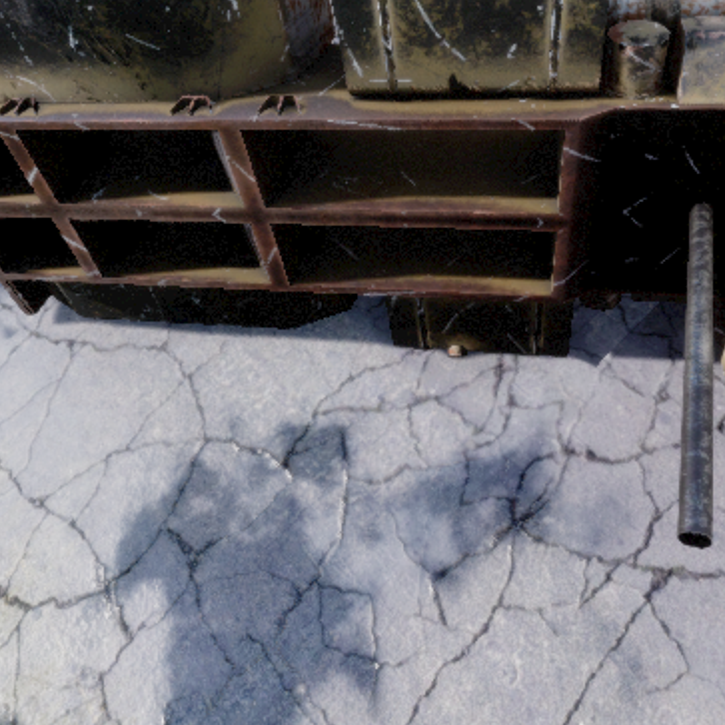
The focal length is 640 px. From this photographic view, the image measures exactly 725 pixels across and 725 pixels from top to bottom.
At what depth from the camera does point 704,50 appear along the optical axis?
2904 mm

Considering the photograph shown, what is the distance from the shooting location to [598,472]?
448 cm

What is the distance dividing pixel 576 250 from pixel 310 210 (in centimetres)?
168

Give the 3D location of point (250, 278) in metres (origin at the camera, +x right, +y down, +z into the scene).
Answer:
(-0.80, -0.64, 4.66)

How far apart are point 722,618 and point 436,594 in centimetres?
172

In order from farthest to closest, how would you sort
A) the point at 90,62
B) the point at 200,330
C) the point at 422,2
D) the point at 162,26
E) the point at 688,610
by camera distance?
the point at 200,330 > the point at 688,610 > the point at 90,62 > the point at 162,26 > the point at 422,2

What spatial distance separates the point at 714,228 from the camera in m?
3.57

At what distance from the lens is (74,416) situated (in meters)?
5.49

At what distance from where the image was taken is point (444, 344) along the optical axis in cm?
506

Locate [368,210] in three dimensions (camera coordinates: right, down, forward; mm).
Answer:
(42, -953, 3853)

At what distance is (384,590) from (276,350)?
2041 mm

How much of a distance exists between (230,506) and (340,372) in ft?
4.09

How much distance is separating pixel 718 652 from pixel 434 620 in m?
1.67

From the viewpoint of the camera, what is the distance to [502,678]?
13.4 ft

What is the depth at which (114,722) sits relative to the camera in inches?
174

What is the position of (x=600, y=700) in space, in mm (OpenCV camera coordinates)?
(1378, 1885, 3929)

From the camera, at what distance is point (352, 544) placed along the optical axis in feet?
15.1

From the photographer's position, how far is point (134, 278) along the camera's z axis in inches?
191

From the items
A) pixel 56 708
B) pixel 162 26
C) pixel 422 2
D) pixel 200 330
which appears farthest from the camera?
pixel 200 330

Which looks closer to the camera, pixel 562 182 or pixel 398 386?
pixel 562 182

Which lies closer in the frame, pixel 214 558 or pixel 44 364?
pixel 214 558

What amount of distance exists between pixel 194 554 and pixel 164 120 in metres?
2.92

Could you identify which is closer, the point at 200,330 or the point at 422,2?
the point at 422,2
